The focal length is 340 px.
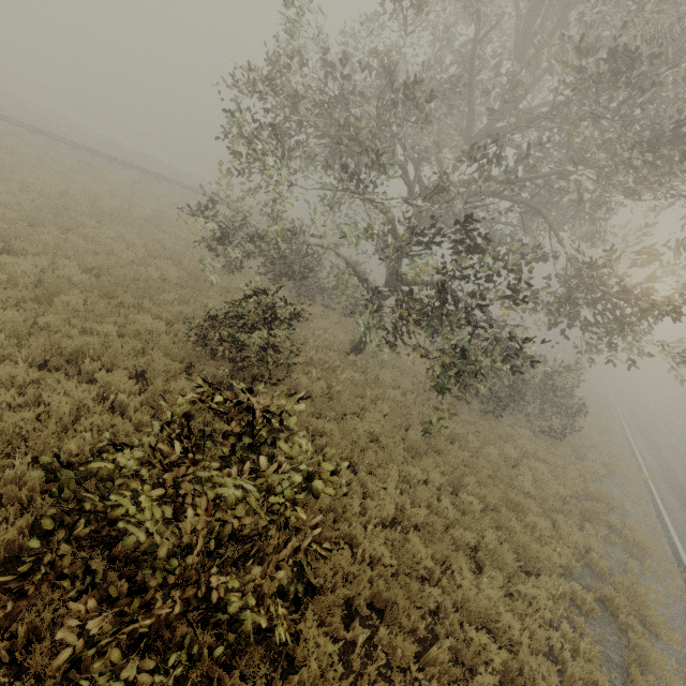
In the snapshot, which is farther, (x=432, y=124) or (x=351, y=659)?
(x=432, y=124)

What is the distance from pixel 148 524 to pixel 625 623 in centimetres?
996

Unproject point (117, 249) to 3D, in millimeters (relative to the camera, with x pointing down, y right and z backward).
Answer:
(-3356, -8074, -12273)

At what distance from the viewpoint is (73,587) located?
13.4 feet

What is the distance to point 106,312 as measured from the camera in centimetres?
855

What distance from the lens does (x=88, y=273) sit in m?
10.5

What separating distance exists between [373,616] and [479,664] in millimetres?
1592

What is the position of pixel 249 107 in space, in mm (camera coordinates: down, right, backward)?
(-6511, -2596, -9492)

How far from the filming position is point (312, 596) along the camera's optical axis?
122 inches

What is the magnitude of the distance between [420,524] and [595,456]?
1377 centimetres

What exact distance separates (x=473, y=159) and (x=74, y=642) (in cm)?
935

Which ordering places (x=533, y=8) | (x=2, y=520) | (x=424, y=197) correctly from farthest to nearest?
(x=533, y=8), (x=424, y=197), (x=2, y=520)

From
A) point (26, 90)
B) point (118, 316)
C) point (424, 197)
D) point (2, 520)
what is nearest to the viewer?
point (2, 520)

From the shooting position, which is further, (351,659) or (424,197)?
(424,197)

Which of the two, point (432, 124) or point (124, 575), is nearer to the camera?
point (124, 575)

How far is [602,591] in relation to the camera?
25.5 feet

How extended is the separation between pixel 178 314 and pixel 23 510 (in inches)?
258

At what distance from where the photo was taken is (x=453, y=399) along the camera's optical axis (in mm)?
14359

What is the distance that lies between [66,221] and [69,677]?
13680 mm

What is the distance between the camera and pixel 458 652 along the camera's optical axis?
5438mm

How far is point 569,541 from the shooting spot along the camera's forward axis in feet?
29.0

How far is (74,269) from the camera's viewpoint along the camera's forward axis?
937cm

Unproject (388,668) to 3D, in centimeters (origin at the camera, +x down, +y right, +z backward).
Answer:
(460, 64, -485)
